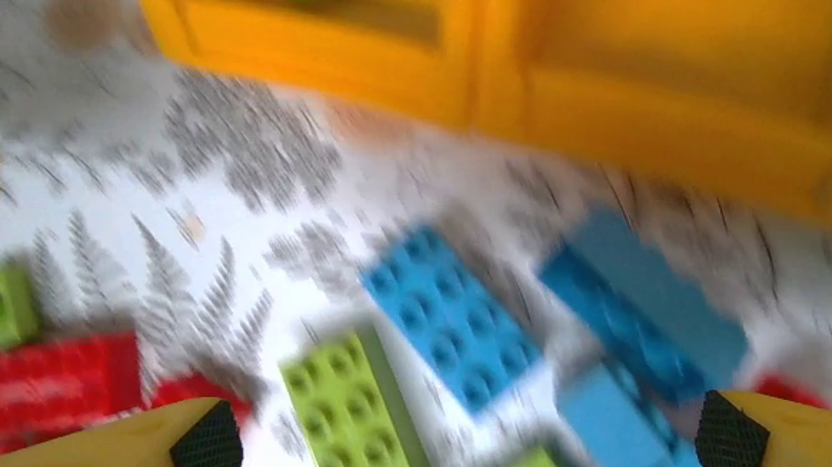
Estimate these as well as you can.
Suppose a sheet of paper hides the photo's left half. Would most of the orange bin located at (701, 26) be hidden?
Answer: No.
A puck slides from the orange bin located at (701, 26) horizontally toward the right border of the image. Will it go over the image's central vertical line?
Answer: No.
